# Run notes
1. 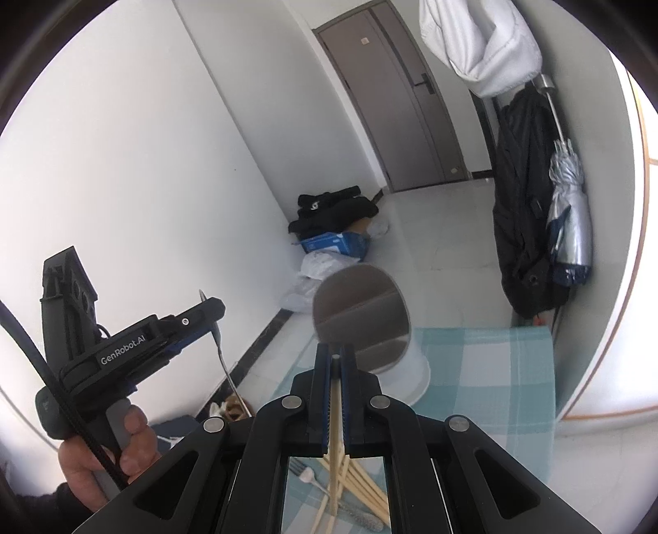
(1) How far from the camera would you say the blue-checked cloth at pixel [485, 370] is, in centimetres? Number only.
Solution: 29.2
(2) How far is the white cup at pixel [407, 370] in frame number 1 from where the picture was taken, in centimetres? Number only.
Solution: 27.3
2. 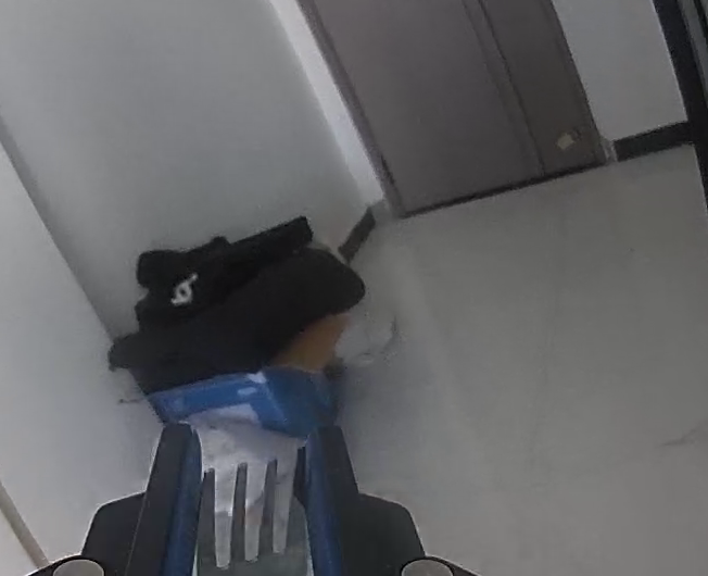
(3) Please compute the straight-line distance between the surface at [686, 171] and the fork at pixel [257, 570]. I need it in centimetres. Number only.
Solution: 212.8
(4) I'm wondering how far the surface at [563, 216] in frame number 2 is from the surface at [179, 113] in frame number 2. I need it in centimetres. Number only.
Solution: 117.3
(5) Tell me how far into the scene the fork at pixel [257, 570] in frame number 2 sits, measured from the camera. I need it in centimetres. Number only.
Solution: 10.5
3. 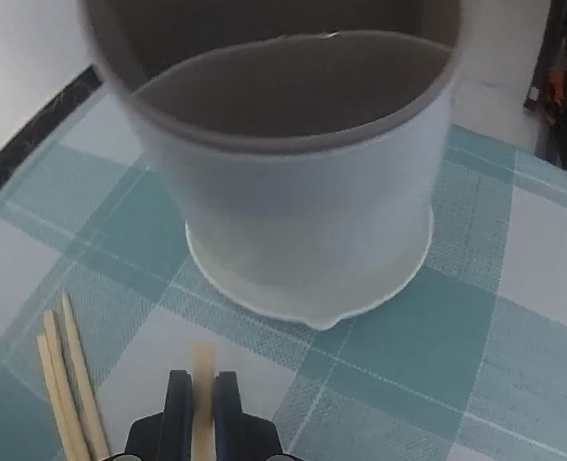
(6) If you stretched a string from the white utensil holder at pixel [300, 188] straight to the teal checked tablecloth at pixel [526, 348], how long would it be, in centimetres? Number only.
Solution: 13.4
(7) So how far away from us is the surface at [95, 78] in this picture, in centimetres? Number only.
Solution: 104.1
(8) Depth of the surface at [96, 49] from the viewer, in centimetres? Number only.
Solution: 9.3
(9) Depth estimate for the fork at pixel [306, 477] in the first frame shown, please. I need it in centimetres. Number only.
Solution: 26.7
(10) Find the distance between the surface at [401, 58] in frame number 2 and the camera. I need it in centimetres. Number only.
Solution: 229.4
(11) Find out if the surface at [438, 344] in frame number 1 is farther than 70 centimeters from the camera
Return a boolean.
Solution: False
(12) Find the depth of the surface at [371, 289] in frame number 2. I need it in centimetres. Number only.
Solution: 208.8
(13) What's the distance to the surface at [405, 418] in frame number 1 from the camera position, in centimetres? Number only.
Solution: 6.9
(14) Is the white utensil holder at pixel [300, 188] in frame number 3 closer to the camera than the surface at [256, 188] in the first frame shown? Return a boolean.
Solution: True
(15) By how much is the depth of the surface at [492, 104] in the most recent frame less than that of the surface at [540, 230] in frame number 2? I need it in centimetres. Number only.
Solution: 110.1
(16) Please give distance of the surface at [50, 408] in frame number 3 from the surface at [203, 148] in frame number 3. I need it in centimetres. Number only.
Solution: 14.7
